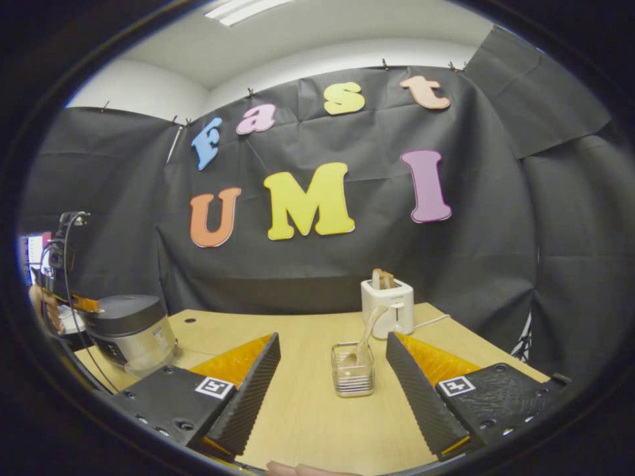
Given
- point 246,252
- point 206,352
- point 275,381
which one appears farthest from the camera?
point 246,252

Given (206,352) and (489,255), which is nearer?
(206,352)

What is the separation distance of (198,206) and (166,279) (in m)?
0.492

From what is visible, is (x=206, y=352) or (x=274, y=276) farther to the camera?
(x=274, y=276)

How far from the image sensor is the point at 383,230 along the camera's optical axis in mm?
733

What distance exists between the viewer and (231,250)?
0.892 meters

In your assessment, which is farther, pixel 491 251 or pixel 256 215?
pixel 256 215

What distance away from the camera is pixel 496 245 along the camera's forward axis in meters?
0.615

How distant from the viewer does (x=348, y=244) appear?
2.523ft

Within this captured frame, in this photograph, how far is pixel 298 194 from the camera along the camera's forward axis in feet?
2.761

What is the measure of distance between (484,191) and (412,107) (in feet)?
1.664

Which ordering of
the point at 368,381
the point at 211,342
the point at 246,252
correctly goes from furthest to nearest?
the point at 246,252, the point at 211,342, the point at 368,381

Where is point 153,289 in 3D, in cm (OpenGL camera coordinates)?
(-89.8, -28.1, -89.2)

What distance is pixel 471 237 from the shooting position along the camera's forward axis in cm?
66.3

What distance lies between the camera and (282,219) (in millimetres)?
850

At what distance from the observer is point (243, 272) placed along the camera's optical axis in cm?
86.7

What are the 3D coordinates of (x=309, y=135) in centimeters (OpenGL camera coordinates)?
(-4.1, 52.0, -87.0)

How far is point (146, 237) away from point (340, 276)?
104.1 centimetres

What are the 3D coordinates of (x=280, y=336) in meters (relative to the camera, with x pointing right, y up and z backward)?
(-0.121, -0.350, -0.620)

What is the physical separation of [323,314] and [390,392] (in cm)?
54.2

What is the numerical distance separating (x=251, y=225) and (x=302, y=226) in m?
0.229

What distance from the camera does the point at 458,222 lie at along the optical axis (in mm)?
678

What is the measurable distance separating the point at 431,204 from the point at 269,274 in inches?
26.77
